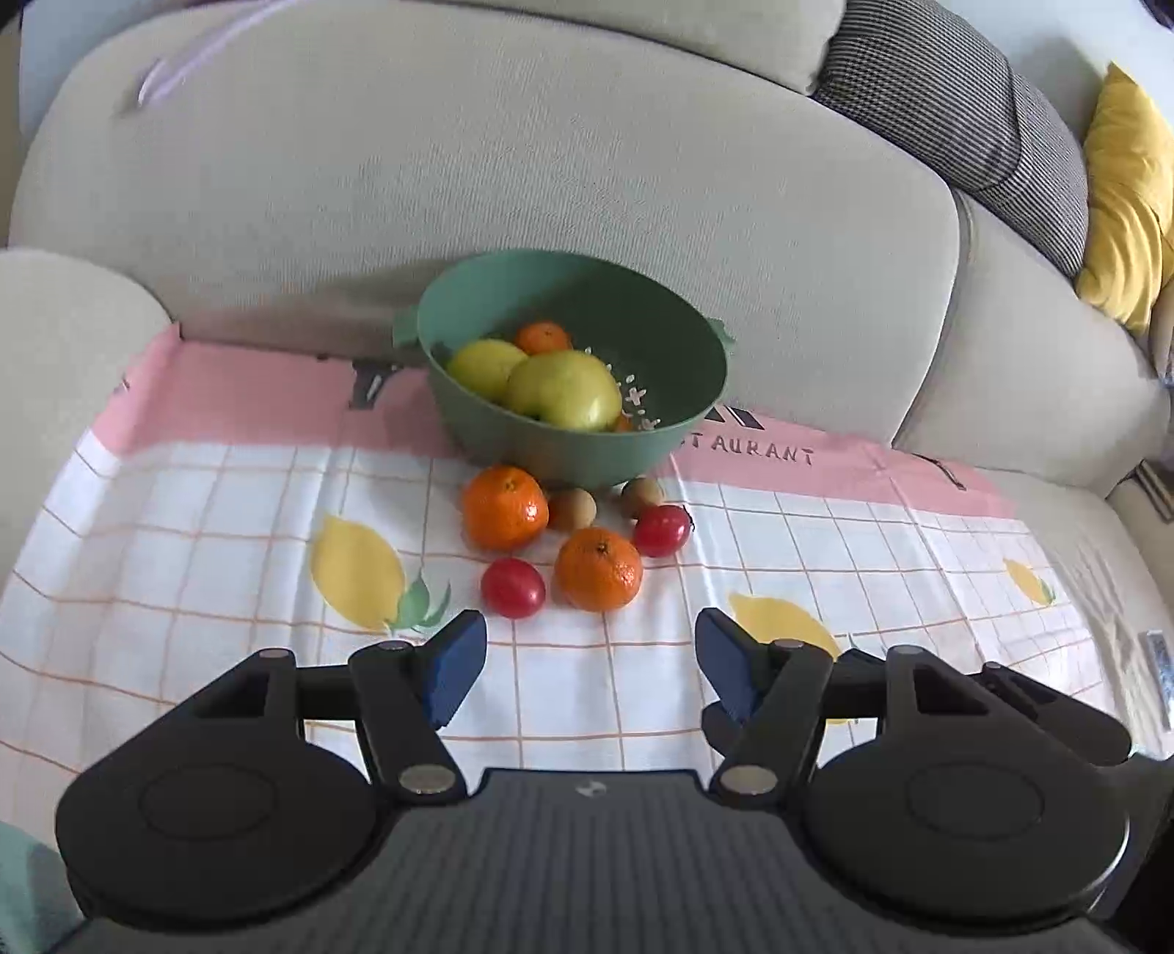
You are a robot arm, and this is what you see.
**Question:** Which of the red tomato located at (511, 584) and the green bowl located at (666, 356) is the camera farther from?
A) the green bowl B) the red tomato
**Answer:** A)

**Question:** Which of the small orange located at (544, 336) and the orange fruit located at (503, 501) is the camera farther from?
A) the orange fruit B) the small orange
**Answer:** B)

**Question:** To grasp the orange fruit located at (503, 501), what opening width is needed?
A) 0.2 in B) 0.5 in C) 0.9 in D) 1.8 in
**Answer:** D)

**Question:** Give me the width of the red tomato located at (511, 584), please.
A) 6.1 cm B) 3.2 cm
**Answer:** B)

